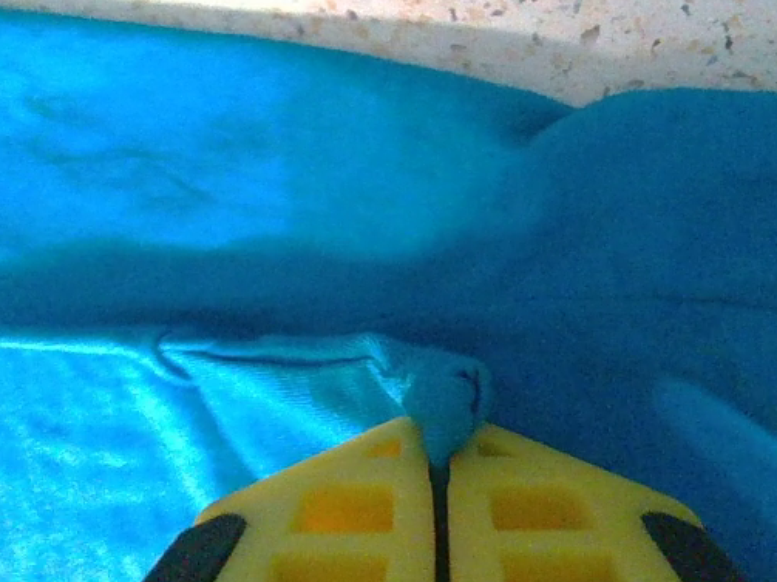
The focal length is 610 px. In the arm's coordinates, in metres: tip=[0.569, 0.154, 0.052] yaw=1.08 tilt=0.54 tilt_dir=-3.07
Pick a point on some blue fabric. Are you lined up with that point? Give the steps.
Blue fabric: at (224, 253)
Spot straight below the gripper: (477, 406)
Error right in the picture ~ -0.062 m
Error up in the picture ~ 0.028 m
Picture right, in the arm's axes = (cos(yaw), sin(yaw)) = (cos(1.08), sin(1.08)) = (0.471, 0.882)
Picture up, in the arm's axes = (-sin(yaw), cos(yaw)) = (-0.882, 0.471)
Move = error right * picture right + error up * picture up = -0.062 * (0.471, 0.882) + 0.028 * (-0.882, 0.471) = (-0.054, -0.041) m
New position = tip + move = (0.569, 0.154) + (-0.054, -0.041) = (0.515, 0.113) m
Length of the move = sqrt((-0.054)**2 + (-0.041)**2) = 0.068 m
Lined up (within 0.02 m)? 0.068 >= 0.02, so no
